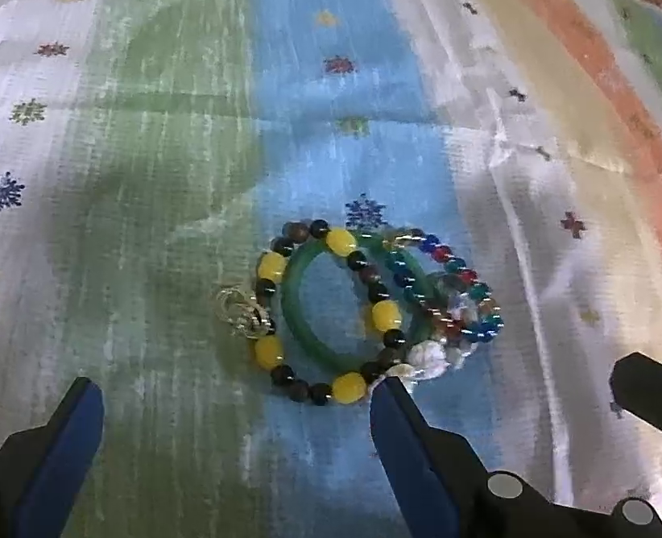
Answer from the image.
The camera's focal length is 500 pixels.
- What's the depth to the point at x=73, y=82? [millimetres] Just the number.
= 249
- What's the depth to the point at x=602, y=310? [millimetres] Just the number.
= 276
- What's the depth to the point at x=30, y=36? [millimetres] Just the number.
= 255
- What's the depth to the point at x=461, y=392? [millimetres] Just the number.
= 229
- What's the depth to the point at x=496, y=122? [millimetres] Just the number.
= 323
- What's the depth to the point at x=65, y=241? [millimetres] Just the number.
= 205
